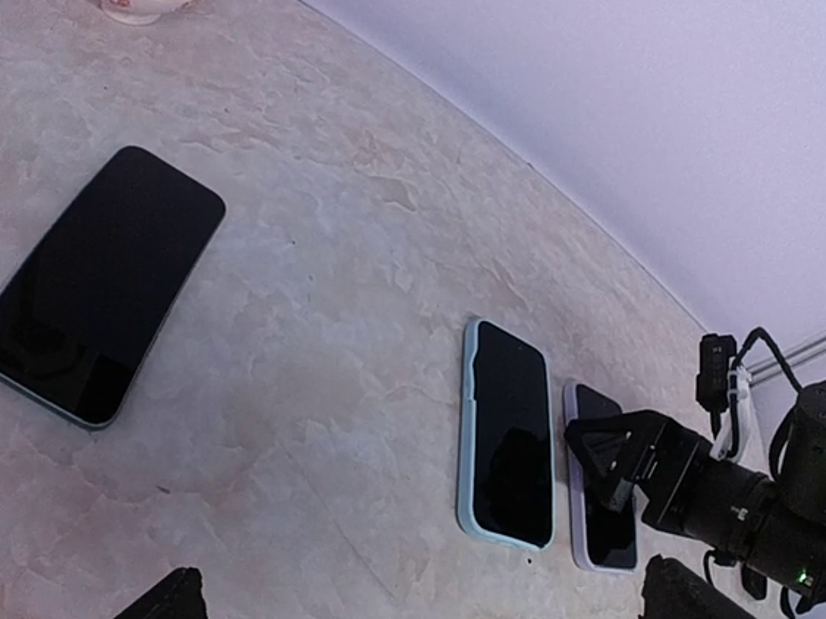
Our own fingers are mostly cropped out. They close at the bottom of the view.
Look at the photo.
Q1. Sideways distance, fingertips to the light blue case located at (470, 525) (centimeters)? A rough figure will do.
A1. Right by 3 cm.

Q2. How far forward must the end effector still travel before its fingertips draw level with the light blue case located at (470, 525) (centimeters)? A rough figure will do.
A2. 14 cm.

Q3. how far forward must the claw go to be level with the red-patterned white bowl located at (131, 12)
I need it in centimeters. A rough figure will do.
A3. 27 cm.

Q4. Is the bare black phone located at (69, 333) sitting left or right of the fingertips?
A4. Left.

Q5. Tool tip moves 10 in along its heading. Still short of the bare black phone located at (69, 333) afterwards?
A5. No.

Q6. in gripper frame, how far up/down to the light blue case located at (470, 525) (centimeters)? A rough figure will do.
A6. Down by 12 cm.

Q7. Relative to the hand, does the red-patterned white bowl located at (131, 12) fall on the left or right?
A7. Left.

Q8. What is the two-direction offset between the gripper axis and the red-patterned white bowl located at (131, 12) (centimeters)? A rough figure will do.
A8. Left by 19 cm and up by 17 cm.

